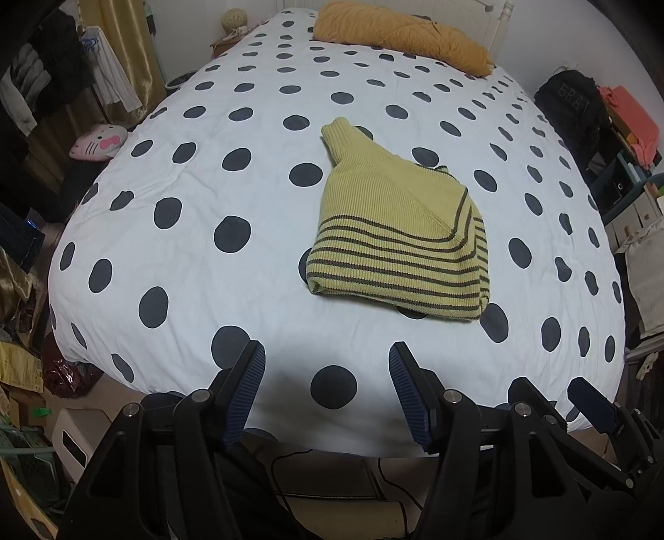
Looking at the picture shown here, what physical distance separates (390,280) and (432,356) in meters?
0.122

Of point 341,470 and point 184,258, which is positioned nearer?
point 184,258

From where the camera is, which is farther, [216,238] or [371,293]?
[216,238]

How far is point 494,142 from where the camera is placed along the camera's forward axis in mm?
514

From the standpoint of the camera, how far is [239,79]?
57.5 centimetres

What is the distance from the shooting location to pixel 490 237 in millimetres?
391

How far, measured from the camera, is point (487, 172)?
1.495 feet

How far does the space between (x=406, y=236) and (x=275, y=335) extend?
0.701 ft

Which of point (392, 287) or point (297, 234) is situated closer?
point (392, 287)

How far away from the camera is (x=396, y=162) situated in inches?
15.49

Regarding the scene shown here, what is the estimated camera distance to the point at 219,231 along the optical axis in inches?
14.55

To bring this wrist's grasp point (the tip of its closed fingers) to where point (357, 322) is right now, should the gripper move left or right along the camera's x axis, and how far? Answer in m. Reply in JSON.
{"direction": "right", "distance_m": 0.039}

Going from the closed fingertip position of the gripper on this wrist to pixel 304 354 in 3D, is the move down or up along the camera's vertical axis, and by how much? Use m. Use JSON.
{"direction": "down", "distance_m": 0.061}

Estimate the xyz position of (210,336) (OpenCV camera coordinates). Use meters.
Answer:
(-0.157, 0.078, 0.313)

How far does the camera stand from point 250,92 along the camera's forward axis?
53.9cm

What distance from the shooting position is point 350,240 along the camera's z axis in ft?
1.017

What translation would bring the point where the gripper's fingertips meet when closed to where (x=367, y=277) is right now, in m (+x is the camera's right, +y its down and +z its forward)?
(0.048, -0.036, 0.172)

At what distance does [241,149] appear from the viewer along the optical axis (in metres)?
0.441

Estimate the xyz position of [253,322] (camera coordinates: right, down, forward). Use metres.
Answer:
(-0.096, 0.058, 0.323)

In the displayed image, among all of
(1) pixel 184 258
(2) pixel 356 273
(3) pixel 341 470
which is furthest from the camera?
(3) pixel 341 470

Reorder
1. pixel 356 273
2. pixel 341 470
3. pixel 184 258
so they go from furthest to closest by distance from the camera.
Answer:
pixel 341 470 > pixel 184 258 > pixel 356 273

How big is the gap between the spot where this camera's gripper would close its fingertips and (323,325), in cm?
19.6

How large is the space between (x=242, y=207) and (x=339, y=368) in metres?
0.285

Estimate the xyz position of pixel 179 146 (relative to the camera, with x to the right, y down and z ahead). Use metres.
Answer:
(-0.324, -0.290, 0.442)

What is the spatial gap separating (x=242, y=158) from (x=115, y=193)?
0.976ft

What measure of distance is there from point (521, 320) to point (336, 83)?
72.9cm

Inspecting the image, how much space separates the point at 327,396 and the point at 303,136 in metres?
0.473
